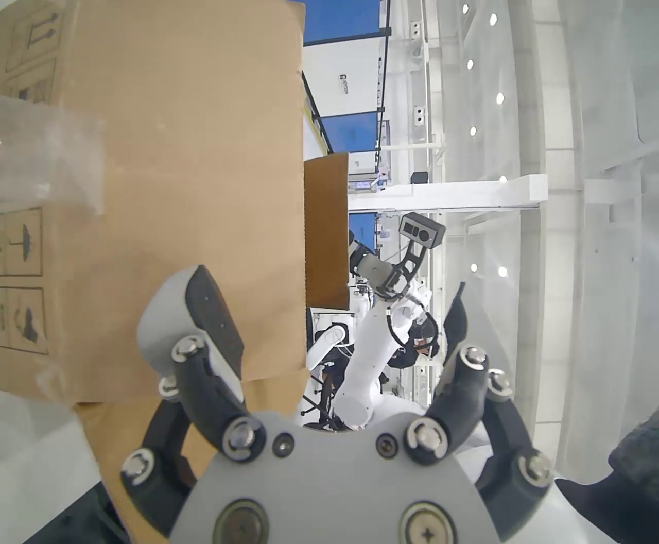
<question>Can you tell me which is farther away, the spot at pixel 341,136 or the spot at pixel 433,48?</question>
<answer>the spot at pixel 433,48</answer>
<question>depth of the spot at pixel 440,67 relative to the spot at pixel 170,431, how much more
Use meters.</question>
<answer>5.33 metres</answer>
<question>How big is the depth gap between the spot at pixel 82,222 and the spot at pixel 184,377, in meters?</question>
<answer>0.04 metres</answer>
